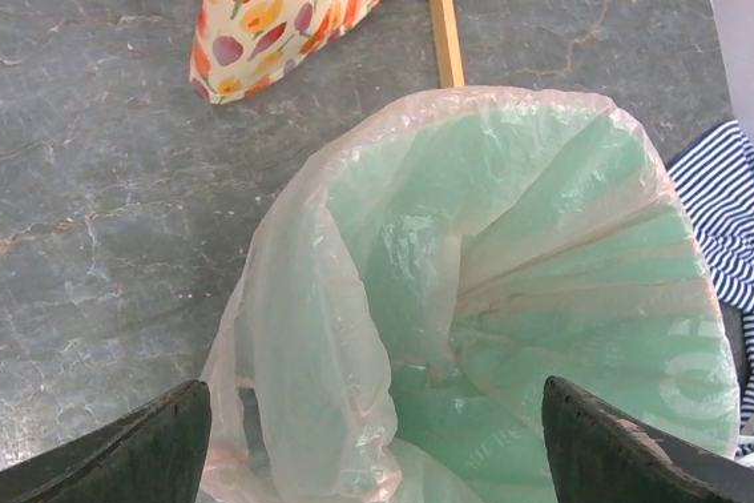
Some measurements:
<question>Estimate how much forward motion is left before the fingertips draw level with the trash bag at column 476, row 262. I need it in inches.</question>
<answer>roughly 8.2 inches</answer>
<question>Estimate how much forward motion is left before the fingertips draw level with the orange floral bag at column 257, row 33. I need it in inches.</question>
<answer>roughly 11.7 inches</answer>
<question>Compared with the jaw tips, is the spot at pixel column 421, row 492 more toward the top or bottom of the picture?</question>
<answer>bottom</answer>
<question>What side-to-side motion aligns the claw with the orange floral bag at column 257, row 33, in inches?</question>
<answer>left 3.0 inches</answer>
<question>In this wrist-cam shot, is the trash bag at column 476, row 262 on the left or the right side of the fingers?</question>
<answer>right</answer>
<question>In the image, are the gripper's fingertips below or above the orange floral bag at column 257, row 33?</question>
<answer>below</answer>
